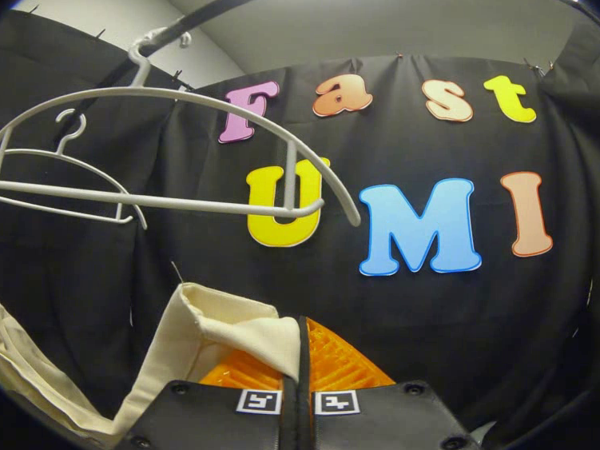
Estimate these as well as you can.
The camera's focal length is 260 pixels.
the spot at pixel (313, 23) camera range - 165 centimetres
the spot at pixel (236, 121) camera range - 98 centimetres
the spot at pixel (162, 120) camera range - 106 centimetres
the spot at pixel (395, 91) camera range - 76 centimetres
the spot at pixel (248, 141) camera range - 94 centimetres
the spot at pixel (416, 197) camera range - 65 centimetres
